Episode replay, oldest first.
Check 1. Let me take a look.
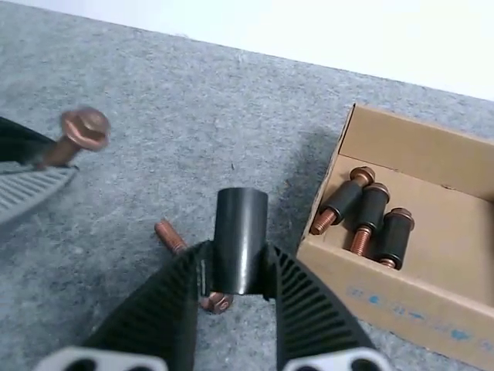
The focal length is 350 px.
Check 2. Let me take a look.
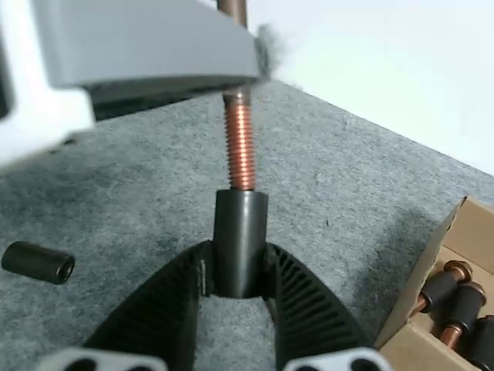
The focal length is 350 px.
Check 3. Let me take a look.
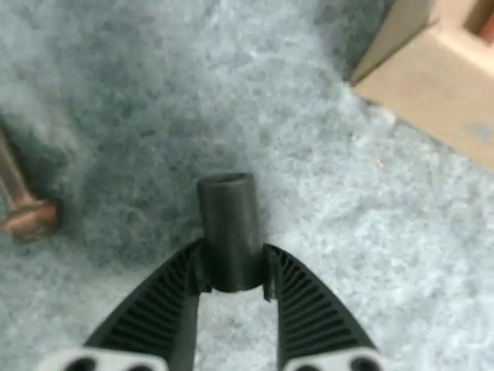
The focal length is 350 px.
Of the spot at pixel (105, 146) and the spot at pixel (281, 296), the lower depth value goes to the spot at pixel (281, 296).
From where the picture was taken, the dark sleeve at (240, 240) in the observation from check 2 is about 118 mm away.
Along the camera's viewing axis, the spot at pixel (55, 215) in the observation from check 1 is 232 mm out.
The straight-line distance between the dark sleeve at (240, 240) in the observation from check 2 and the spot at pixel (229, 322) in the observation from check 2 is 110 mm.
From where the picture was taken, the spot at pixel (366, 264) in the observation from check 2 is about 267 mm away.
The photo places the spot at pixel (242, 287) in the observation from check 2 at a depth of 118 mm.
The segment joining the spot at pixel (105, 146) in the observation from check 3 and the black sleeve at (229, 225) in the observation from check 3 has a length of 55 mm.
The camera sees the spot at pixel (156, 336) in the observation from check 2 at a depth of 81 mm.
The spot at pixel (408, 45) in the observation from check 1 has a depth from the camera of 405 mm.
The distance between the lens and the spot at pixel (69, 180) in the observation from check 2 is 265 mm.
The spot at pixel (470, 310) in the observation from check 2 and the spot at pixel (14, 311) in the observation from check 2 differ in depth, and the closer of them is the spot at pixel (14, 311) in the observation from check 2.
